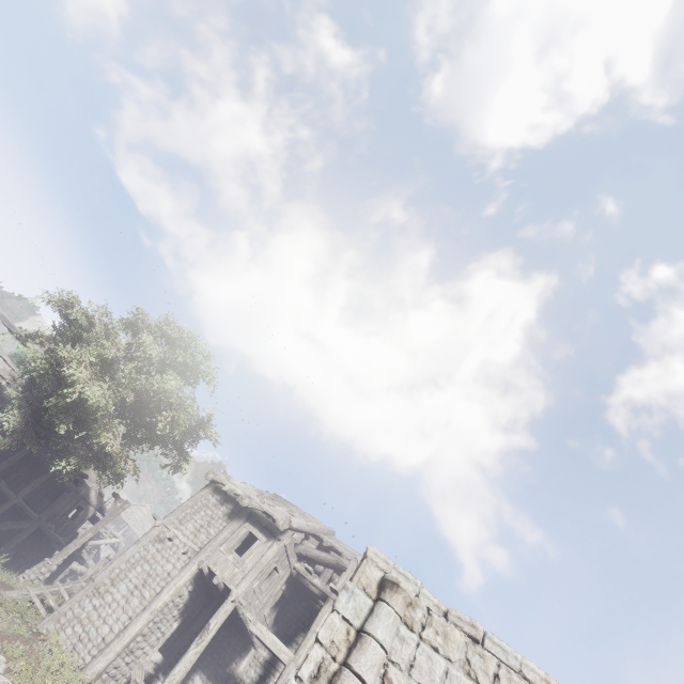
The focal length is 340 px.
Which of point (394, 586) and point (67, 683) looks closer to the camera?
point (394, 586)

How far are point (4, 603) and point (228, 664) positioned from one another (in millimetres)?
9011

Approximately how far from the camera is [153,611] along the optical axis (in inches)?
497

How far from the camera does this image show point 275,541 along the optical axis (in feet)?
49.1

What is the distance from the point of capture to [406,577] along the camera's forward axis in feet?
25.3

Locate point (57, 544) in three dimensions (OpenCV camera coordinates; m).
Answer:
(-19.61, 13.94, 23.55)

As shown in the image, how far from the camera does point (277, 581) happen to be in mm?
15516

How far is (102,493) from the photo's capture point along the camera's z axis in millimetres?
27328

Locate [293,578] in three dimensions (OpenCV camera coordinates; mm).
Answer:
(-2379, 11583, 16734)

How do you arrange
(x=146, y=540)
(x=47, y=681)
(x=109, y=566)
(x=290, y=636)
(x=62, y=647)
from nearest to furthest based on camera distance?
(x=47, y=681) → (x=62, y=647) → (x=109, y=566) → (x=146, y=540) → (x=290, y=636)

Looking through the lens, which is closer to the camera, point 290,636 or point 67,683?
point 67,683

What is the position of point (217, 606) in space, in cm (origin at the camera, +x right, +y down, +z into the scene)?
(-574, 1219, 1577)

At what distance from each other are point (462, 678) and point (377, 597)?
1936 millimetres

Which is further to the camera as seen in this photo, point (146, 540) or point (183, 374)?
point (183, 374)

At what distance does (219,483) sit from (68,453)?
6.87 meters

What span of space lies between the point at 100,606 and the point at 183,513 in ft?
13.3

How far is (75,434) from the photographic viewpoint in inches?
584

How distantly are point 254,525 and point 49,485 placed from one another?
18.0m

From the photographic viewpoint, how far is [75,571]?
31.1 meters

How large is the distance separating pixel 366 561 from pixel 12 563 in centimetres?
2709

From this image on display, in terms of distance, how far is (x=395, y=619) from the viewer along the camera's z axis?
693 centimetres

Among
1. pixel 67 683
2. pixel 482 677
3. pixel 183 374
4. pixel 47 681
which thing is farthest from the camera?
pixel 183 374

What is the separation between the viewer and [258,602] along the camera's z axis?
1466cm
